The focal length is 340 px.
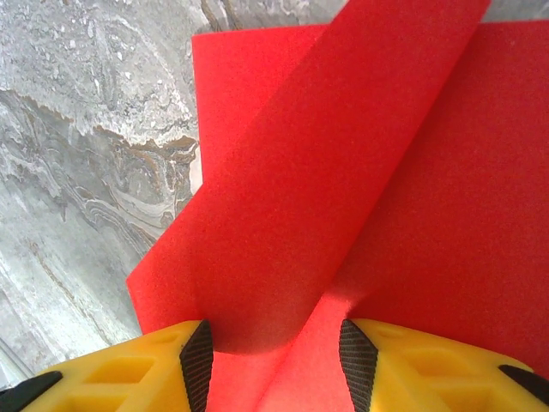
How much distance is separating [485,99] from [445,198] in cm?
1.9

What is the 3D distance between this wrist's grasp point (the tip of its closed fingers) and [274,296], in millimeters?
14

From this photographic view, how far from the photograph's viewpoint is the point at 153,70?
0.350ft

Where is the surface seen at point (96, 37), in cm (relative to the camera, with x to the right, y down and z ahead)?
(-6.4, -6.1, 11.9)

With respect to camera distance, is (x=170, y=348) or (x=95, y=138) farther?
(x=95, y=138)

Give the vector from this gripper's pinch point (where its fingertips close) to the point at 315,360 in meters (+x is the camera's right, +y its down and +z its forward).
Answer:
(0.011, 0.010, 0.005)

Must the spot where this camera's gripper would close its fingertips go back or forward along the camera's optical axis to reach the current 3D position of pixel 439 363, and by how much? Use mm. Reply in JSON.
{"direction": "back", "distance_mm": 23}

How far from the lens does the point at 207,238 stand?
89mm

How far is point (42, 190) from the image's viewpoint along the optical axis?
200 millimetres

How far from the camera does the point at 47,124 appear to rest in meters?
0.17

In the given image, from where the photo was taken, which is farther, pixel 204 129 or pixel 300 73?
pixel 204 129

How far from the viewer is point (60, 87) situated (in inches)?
5.75

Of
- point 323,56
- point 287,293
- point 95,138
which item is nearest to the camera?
point 323,56

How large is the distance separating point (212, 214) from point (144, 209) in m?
0.06

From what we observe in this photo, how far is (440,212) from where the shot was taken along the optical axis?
0.220 ft

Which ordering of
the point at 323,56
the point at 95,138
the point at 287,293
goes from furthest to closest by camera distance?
1. the point at 95,138
2. the point at 287,293
3. the point at 323,56

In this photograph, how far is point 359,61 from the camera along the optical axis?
62 mm

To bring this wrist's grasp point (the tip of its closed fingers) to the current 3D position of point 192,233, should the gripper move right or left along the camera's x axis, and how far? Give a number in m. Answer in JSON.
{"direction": "left", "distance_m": 0.024}

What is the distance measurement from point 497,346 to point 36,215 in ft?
0.84

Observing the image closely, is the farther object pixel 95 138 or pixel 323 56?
pixel 95 138

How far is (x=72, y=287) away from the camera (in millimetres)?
224

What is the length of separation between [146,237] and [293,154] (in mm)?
95

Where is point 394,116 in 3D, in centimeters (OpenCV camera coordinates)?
(2.2, -1.7, 6.3)

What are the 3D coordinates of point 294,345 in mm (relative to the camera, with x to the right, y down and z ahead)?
(6, 41, 99)

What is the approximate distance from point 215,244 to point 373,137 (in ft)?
0.16

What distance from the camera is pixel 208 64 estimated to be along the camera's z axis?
3.50 inches

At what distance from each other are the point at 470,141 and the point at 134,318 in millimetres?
178
